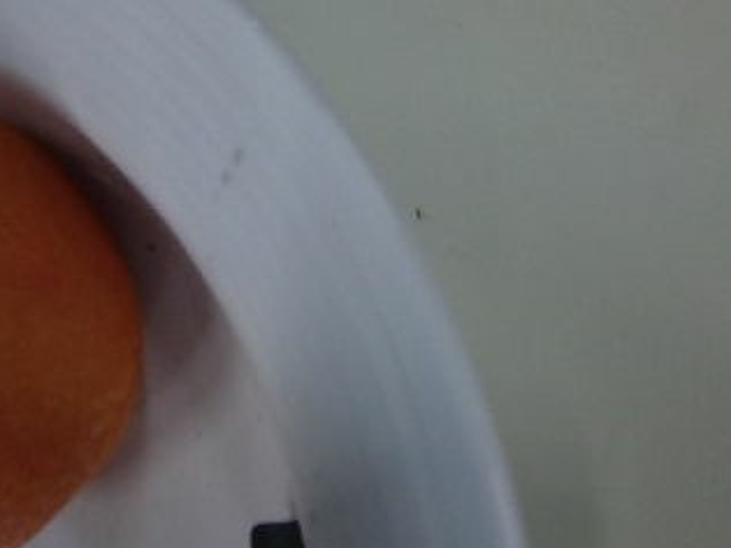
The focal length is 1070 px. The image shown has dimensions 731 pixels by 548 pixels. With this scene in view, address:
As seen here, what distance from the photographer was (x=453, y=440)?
0.366ft

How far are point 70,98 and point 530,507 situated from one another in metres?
0.098

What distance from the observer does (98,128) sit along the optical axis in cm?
12.8

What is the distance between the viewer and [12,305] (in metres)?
0.148

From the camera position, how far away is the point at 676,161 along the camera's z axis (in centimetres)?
16.2

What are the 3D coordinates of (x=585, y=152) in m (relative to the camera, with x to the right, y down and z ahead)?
(0.034, -0.019, 0.168)

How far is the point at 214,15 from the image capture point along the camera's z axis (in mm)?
112

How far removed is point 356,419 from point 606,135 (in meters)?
0.072

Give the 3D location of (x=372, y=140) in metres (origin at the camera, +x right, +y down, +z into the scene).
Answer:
(0.001, -0.023, 0.184)

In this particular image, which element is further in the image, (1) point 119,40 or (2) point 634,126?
(2) point 634,126

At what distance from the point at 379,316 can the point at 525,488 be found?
0.076m

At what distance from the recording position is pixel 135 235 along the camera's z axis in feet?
0.540

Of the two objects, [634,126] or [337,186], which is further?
[634,126]

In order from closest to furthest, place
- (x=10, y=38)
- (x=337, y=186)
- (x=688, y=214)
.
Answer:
(x=337, y=186), (x=10, y=38), (x=688, y=214)

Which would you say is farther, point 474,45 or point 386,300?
point 474,45

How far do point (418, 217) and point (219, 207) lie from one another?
0.226 feet

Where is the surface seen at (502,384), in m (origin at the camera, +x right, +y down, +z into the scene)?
(0.022, 0.018, 0.178)

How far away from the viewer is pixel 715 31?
0.157m

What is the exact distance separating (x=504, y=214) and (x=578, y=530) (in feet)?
0.165

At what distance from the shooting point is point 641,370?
0.548 ft

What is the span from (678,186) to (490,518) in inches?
2.80

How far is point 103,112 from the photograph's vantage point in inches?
4.94

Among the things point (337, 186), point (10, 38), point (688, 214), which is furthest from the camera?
point (688, 214)
